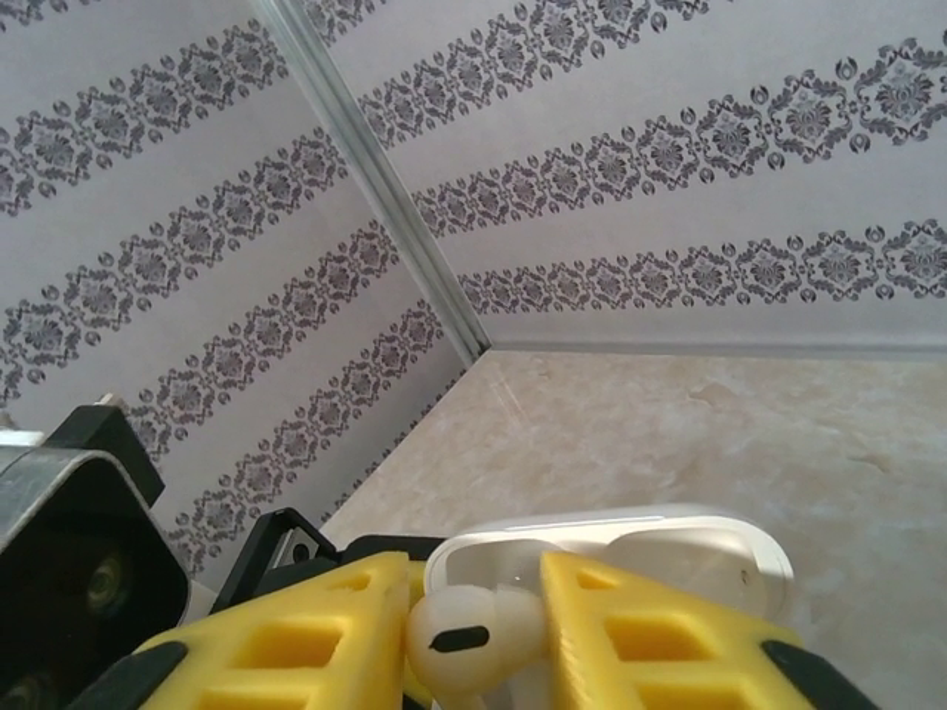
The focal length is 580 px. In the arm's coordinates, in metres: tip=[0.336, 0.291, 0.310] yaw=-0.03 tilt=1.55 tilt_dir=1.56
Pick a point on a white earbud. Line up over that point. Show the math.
White earbud: pixel (459, 644)
Going straight down, the gripper lands: below the picture
Error right in the picture ≈ -0.001 m
Error up in the picture ≈ -0.015 m (as if seen from straight overhead; perspective puts the point's pixel above the landing spot)
Picture right, in the arm's axes = (cos(yaw), sin(yaw)) = (cos(-0.03), sin(-0.03)) = (1.000, -0.030)
Picture up, in the arm's axes = (-sin(yaw), cos(yaw)) = (0.030, 1.000)
Move = error right · picture right + error up · picture up = -0.001 · (1.000, -0.030) + (-0.015) · (0.030, 1.000) = (-0.001, -0.015) m
New position = tip + move = (0.336, 0.291) + (-0.001, -0.015) = (0.335, 0.276) m
Length of the move = √((-0.001)² + (-0.015)²) = 0.015 m
Already lined up (within 0.02 m)? 0.015 < 0.02, so yes
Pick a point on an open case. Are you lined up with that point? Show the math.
Open case: pixel (668, 539)
Going straight down, the gripper lands: below the picture
Error right in the picture ≈ 0.030 m
Error up in the picture ≈ 0.003 m
Picture right, in the arm's axes = (cos(yaw), sin(yaw)) = (cos(-0.03), sin(-0.03)) = (1.000, -0.030)
Picture up, in the arm's axes = (-sin(yaw), cos(yaw)) = (0.030, 1.000)
Move = error right · picture right + error up · picture up = 0.030 · (1.000, -0.030) + 0.003 · (0.030, 1.000) = (0.030, 0.002) m
New position = tip + move = (0.336, 0.291) + (0.030, 0.002) = (0.366, 0.293) m
Length of the move = √(0.030² + 0.002²) = 0.030 m
Lined up (within 0.02 m)? 0.030 ≥ 0.02, so no
